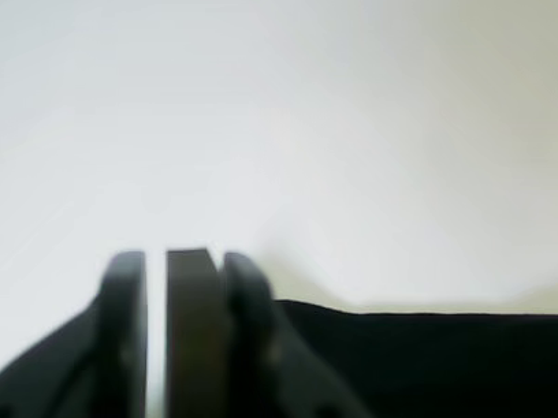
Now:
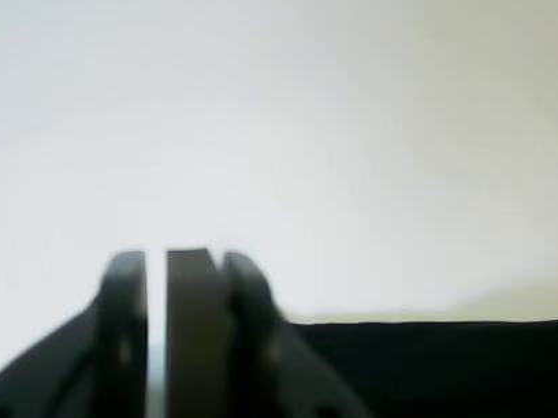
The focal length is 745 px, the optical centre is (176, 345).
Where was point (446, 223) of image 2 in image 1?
[507, 213]
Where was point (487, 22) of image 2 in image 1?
[555, 11]
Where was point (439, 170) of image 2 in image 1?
[501, 159]
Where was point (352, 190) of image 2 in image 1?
[410, 177]
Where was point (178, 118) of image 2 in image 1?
[234, 100]
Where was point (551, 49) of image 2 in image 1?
out of view
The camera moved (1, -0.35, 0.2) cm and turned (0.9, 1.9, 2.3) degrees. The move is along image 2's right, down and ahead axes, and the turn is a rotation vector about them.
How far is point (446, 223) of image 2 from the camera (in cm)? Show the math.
In image 1: (507, 213)
Lens distortion: small
Without the rotation = (507, 213) rotated by (-0.9, -1.9, -2.3) degrees = (472, 214)
Shift in x = 472 − 446 = 26 px
Pixels from centre = 472 − 176 = 296 px
Depth = (focal length × move right − pixels from centre × move ahead) ÷ shift = (745 × 1 − 296 × 0.2) ÷ 26 = (745 − 59.2) ÷ 26 = 685.8 ÷ 26 = 26.4 cm
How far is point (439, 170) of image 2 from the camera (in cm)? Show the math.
In image 1: (501, 159)
Lens distortion: small
Without the rotation = (501, 159) rotated by (-0.9, -1.9, -2.3) degrees = (464, 162)
Shift in x = 464 − 439 = 25 px
Pixels from centre = 464 − 176 = 288 px
Depth = (focal length × move right − pixels from centre × move ahead) ÷ shift = (745 × 1 − 288 × 0.2) ÷ 25 = (745 − 57.6) ÷ 25 = 687.4 ÷ 25 = 27.5 cm
